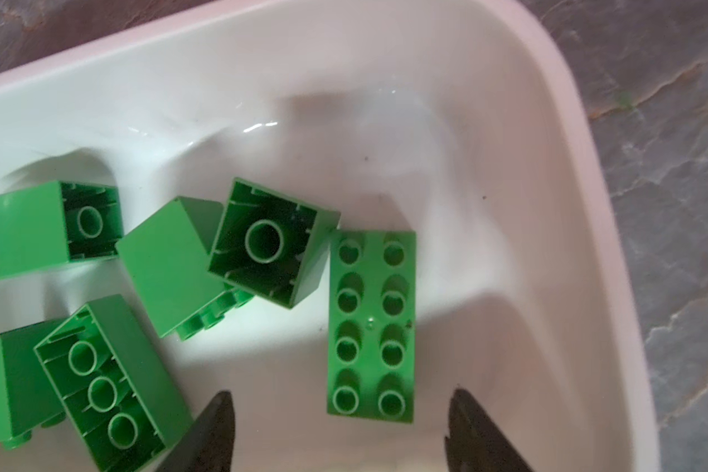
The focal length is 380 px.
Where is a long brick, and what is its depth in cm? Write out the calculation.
Pixel: (371, 326)
Edges: (328, 325), (415, 326)
Apparent span = √((415 - 328)² + (326 - 325)²) = 87 px
Actual span ≈ 3.1 cm
Depth = focal length × actual span / apparent span = 380 × 3.1 / 87 = 13.5 cm
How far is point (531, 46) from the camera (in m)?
0.090
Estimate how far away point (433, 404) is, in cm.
14.8
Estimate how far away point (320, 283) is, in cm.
15.9
